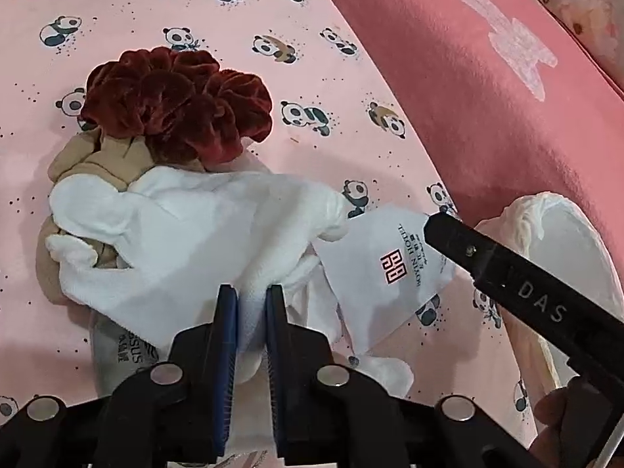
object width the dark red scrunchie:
78 millimetres.
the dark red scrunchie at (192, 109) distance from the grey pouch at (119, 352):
103 millimetres.
